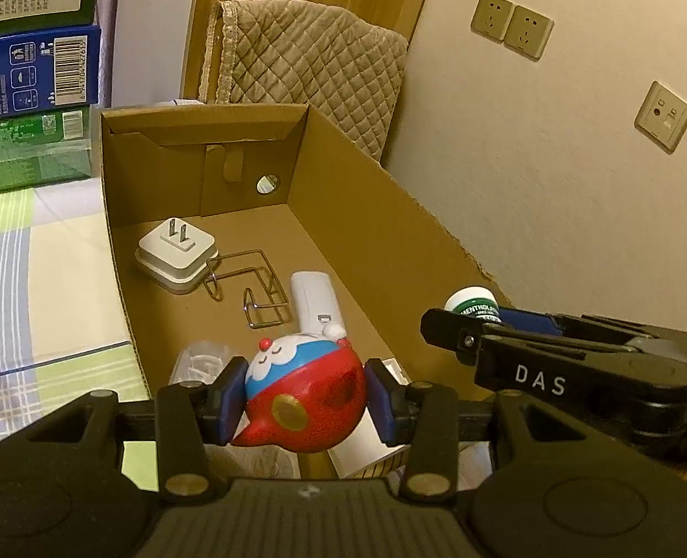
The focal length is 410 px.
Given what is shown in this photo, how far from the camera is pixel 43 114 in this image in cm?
32.4

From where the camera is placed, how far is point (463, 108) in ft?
2.554

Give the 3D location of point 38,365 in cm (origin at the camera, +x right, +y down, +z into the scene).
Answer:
(-23.2, 7.0, 24.9)

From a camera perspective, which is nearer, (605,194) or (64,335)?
(64,335)

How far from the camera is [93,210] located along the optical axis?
38.1 cm

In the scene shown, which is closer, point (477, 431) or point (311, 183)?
point (477, 431)

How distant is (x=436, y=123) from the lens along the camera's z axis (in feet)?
2.758

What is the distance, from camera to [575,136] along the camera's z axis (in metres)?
0.615

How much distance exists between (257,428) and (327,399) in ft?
0.084

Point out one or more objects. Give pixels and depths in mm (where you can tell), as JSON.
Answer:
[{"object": "wire holder", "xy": [252, 288]}, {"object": "white plug adapter", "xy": [177, 256], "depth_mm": 334}, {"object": "open cardboard box", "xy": [373, 203], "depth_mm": 346}, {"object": "white tube", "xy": [315, 299], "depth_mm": 356}, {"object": "checked tablecloth", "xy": [14, 269], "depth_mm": 295}]

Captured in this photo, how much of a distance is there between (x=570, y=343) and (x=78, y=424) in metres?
0.164

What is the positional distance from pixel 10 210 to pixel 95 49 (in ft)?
0.651

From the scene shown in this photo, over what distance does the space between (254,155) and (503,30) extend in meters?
0.586

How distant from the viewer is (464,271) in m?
0.276

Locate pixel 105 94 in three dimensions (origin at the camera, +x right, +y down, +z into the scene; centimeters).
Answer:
(-82.8, -65.3, 116.9)

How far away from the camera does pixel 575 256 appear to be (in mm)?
679

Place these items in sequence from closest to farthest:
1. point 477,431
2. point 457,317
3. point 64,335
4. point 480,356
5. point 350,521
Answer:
point 350,521
point 477,431
point 480,356
point 457,317
point 64,335

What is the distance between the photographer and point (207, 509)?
0.054 m
